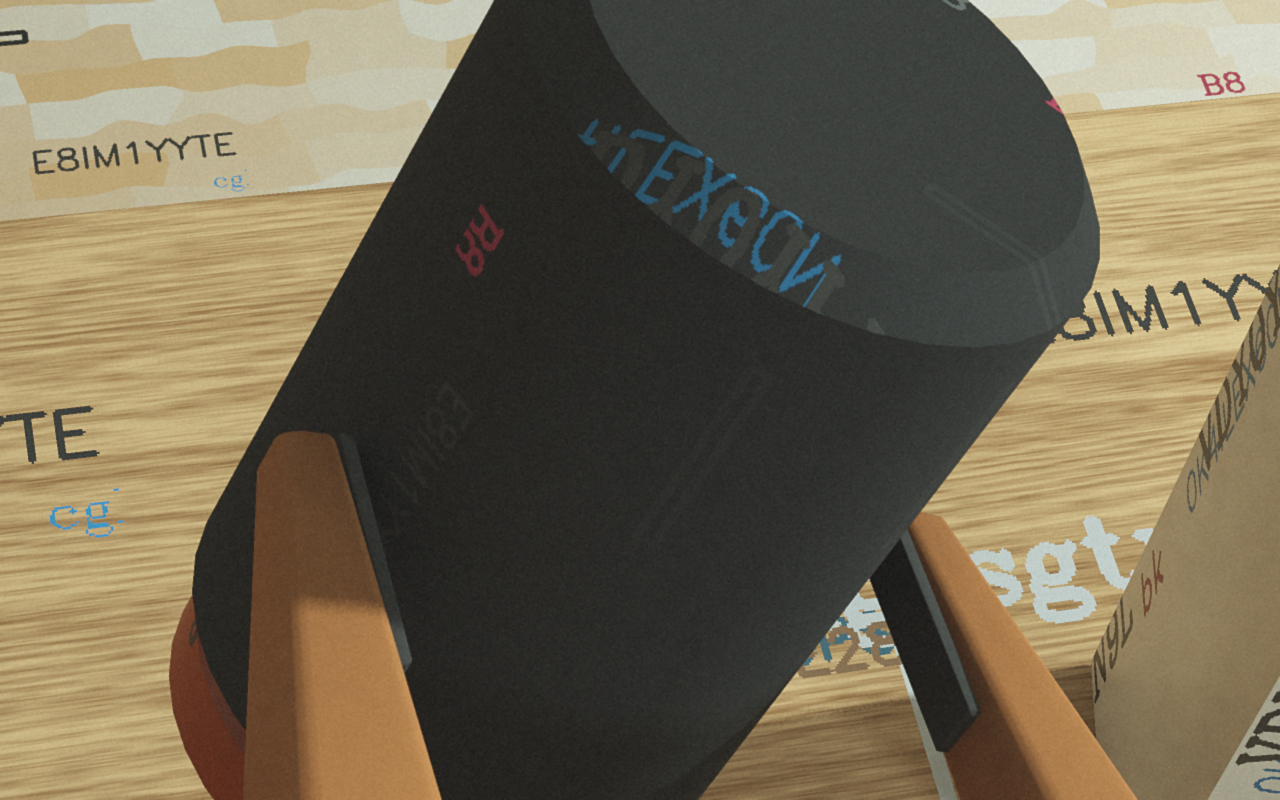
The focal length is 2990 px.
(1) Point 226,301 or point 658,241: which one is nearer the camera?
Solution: point 658,241
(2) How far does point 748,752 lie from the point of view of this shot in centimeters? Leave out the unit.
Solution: 58.4
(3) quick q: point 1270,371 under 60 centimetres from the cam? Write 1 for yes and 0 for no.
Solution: 1
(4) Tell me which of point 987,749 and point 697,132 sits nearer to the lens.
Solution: point 697,132
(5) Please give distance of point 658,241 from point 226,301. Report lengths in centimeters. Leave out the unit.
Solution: 31.2
